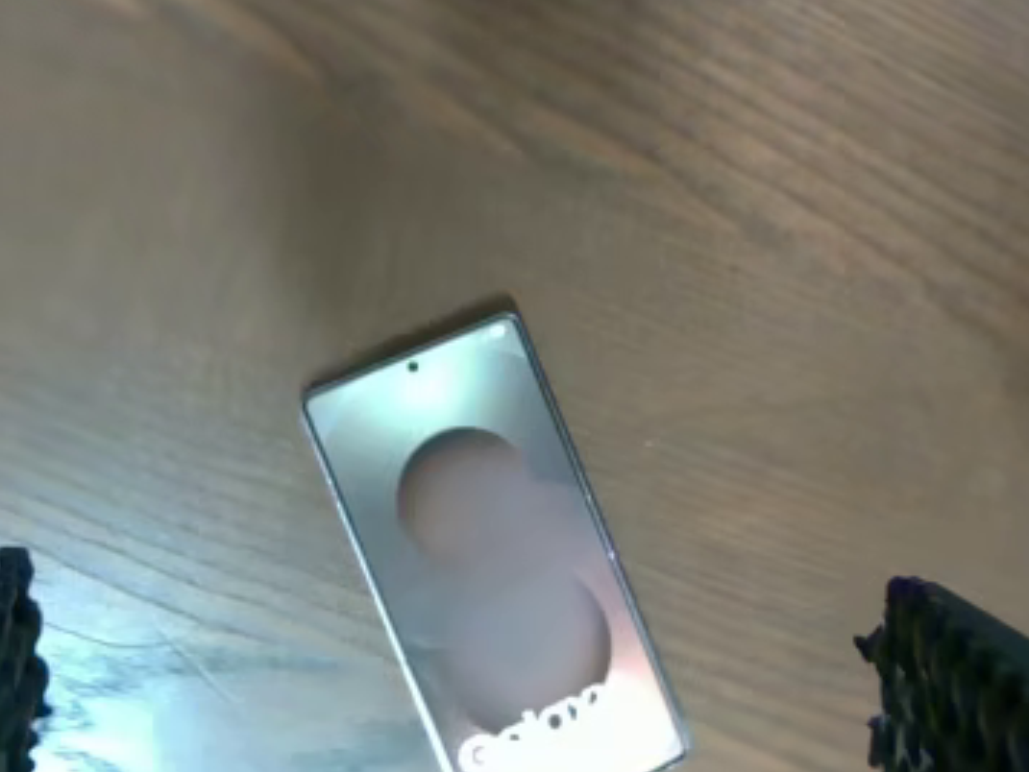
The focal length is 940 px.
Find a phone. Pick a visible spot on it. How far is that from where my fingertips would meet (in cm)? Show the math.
Where the fingertips would meet: at (474, 632), depth ≈ 9.5 cm
Phone: at (471, 519), depth ≈ 30.7 cm
Ahead = object depth − fingertip depth = 30.7 − 9.5 = 21.2 cm
Right of the fingertips ≈ -0.3 cm
Down from the fingertips ≈ 3.8 cm
Straight-line distance = √(ahead² + right² + down²) = √(21.2² + (-0.3)² + 3.8²) = 21.5 cm
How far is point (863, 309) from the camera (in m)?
0.359
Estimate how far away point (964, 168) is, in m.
0.376
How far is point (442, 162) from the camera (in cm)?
32.6
